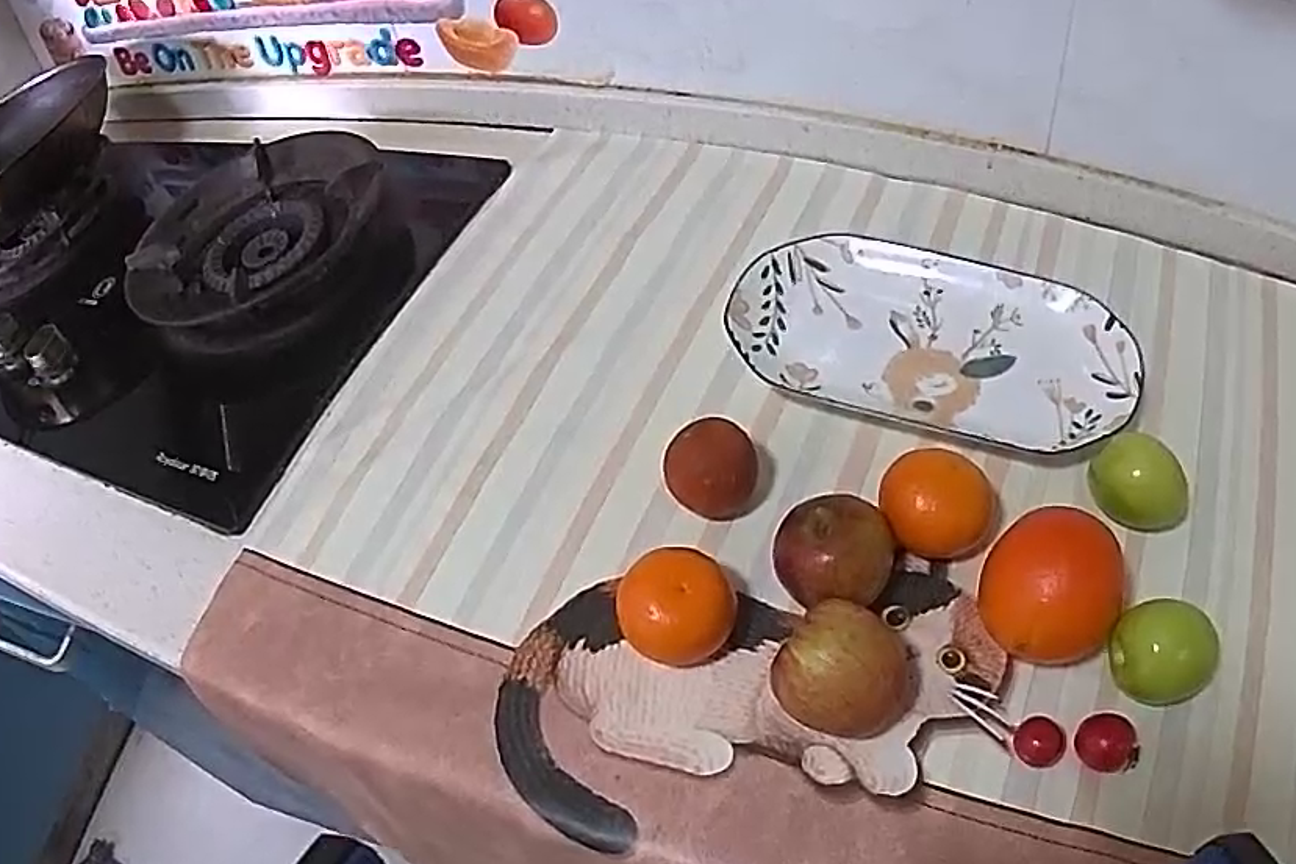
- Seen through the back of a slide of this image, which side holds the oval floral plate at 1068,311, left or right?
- left
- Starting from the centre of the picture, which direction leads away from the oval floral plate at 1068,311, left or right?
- left
